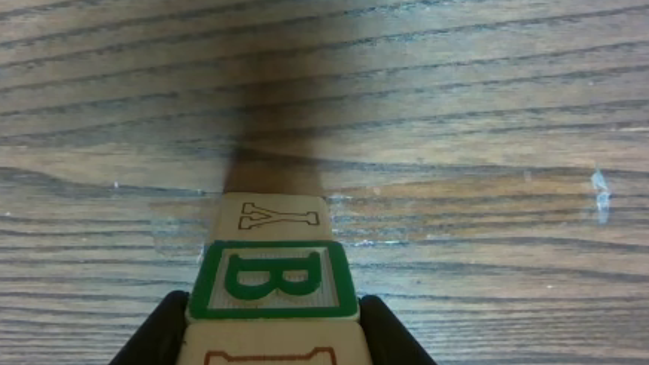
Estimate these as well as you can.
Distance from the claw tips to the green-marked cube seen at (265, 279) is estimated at 0.4 in.
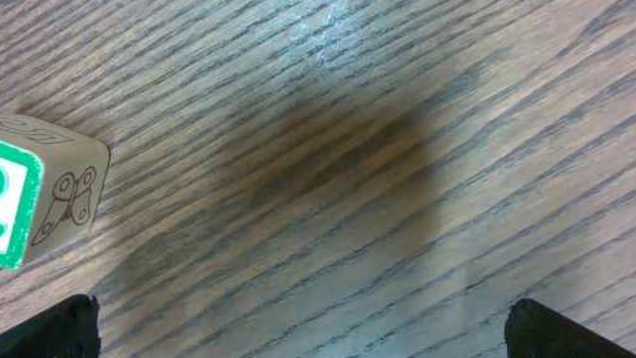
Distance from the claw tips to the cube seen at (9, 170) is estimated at 3.1 in.
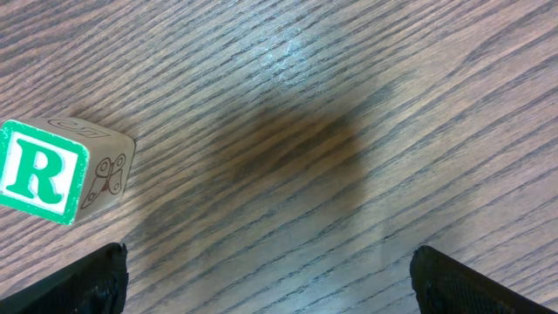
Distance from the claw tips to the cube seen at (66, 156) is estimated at 3.0 in.
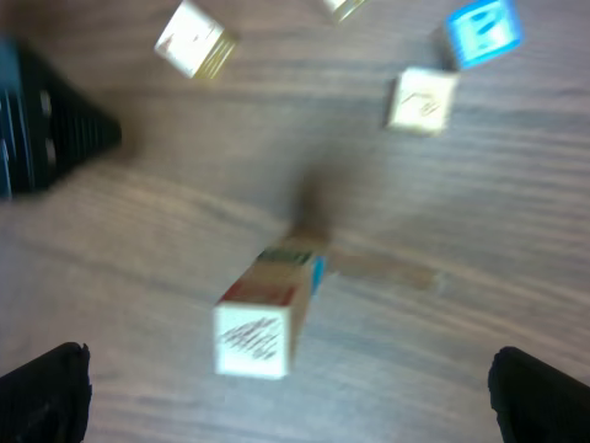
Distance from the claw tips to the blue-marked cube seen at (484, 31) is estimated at 7.9 in.
